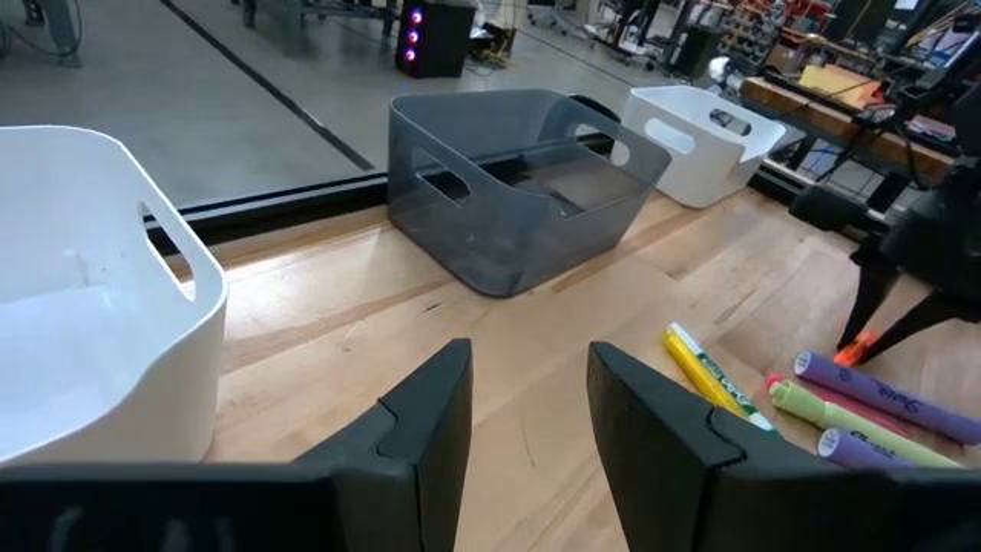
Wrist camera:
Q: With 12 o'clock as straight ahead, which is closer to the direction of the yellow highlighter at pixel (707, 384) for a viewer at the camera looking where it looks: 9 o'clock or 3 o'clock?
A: 3 o'clock
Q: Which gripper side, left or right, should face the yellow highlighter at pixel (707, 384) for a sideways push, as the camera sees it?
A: right
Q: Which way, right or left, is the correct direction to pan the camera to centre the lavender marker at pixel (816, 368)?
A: right
